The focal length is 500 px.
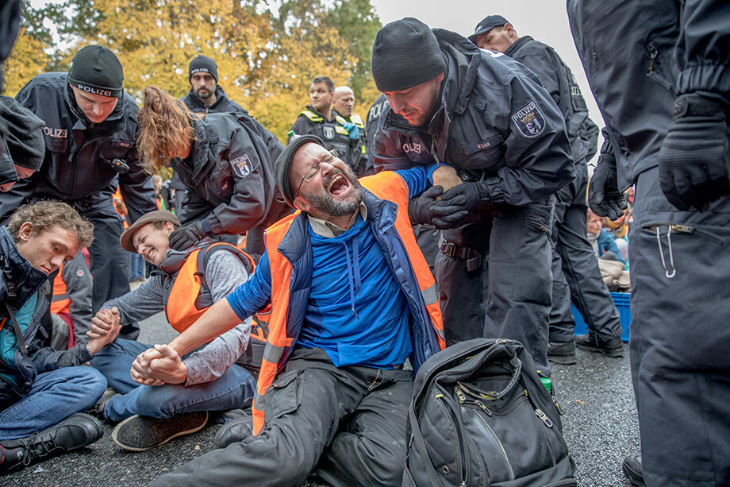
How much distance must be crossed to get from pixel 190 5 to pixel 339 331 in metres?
15.0

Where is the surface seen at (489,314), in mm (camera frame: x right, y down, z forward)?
(637, 362, 2553)

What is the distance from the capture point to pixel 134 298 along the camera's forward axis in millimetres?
3262

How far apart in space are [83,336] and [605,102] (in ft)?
14.1

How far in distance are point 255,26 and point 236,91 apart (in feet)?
11.2

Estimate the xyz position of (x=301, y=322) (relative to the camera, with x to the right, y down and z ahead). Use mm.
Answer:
(-304, 378, 2396)

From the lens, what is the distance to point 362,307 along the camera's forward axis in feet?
7.83

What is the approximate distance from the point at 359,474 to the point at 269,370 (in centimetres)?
62

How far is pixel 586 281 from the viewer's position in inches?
149

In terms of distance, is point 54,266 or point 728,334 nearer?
point 728,334

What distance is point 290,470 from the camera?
188 cm

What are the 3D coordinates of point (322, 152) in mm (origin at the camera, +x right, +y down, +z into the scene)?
(-215, -461, 2516)

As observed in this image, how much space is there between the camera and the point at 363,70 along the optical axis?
24656 millimetres

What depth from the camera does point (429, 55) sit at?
90.4 inches

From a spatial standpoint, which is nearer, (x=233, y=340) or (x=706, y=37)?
(x=706, y=37)

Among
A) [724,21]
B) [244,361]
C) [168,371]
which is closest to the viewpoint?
[724,21]

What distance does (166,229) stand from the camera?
332 centimetres

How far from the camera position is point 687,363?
55.1 inches

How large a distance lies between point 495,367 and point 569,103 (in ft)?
7.18

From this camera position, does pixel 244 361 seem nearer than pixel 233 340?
No

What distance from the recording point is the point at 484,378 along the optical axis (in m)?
1.92

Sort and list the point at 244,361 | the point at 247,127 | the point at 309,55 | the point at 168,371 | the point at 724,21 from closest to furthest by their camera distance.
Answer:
the point at 724,21
the point at 168,371
the point at 244,361
the point at 247,127
the point at 309,55

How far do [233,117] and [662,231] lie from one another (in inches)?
124
